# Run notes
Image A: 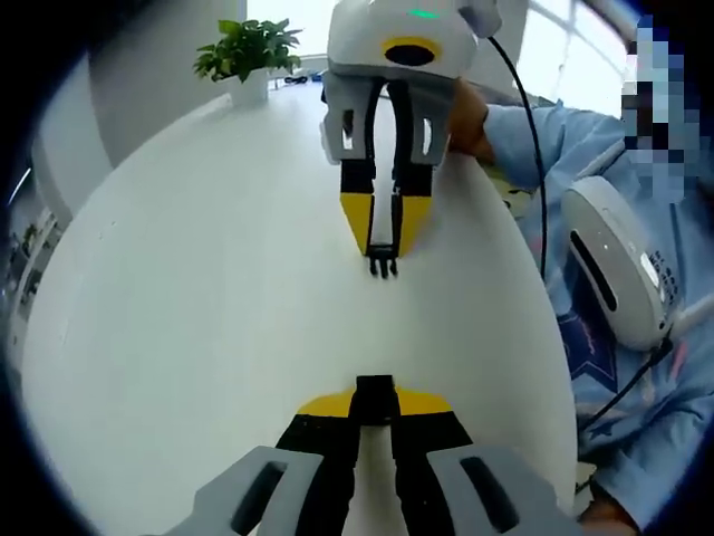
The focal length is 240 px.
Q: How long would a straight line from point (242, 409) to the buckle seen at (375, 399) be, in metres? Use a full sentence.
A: The direct distance between point (242, 409) and the buckle seen at (375, 399) works out to 0.080 m.
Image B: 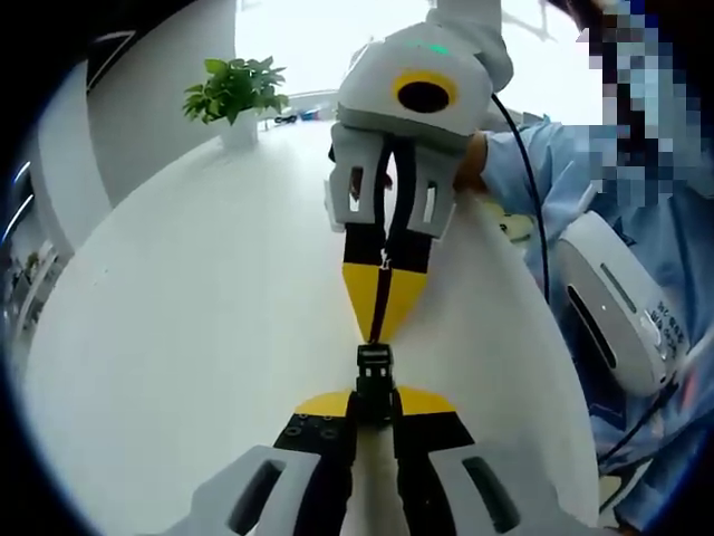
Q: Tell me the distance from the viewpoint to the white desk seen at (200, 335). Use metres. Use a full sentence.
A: From where the picture was taken, the white desk seen at (200, 335) is about 0.160 m away.
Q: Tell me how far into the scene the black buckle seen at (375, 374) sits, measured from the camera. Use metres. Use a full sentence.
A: The depth of the black buckle seen at (375, 374) is 0.136 m.
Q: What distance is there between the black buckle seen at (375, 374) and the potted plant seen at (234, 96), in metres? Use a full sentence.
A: Taking depth into account, the black buckle seen at (375, 374) and the potted plant seen at (234, 96) are 0.782 m apart.
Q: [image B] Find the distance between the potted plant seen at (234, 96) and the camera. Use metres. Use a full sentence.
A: The potted plant seen at (234, 96) lies at roughly 0.455 m from the camera.
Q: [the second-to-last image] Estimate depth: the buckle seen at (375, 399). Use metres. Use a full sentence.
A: The camera is separated from the buckle seen at (375, 399) by 0.115 m.
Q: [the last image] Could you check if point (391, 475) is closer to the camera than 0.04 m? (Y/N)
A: N
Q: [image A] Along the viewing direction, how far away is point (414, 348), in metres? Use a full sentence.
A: Looking through the camera, point (414, 348) is about 0.141 m away.
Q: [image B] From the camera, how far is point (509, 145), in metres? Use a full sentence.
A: Relative to the camera, point (509, 145) sits at a depth of 0.239 m.
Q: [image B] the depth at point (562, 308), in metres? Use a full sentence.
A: Point (562, 308) lies at roughly 0.177 m from the camera.
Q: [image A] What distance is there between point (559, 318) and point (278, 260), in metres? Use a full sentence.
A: The Euclidean distance from point (559, 318) to point (278, 260) measures 0.264 m.
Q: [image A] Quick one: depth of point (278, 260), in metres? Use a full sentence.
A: Point (278, 260) appears at a camera distance of 0.176 m.
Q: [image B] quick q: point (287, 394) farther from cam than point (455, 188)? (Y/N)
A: N
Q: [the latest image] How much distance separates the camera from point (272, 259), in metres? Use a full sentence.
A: Point (272, 259) lies at roughly 0.223 m from the camera.
